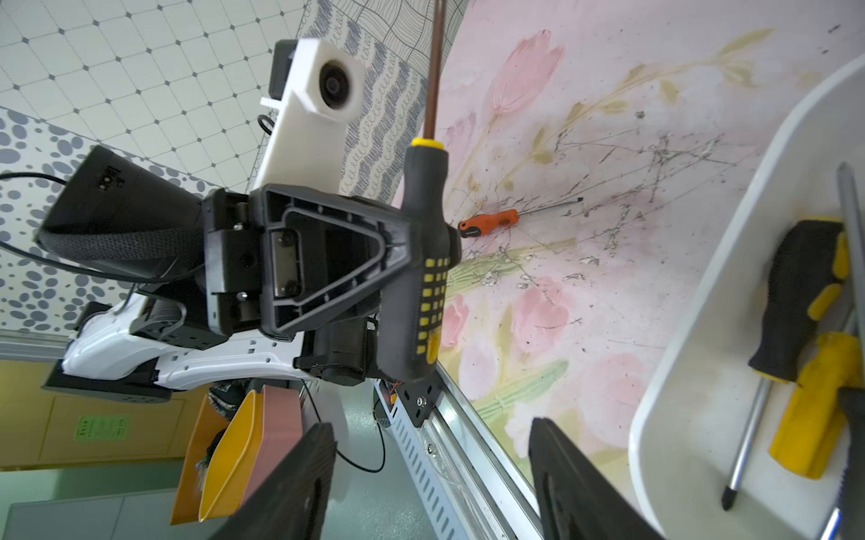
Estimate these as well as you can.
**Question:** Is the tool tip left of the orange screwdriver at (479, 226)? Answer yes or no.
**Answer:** Yes.

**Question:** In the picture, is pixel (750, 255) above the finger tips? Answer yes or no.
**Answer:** Yes.

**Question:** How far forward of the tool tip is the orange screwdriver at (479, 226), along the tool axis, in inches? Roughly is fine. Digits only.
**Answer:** 12

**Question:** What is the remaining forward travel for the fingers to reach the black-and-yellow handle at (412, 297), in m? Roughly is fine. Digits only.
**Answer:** 0.04

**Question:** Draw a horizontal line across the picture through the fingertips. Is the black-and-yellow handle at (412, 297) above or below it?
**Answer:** Above.

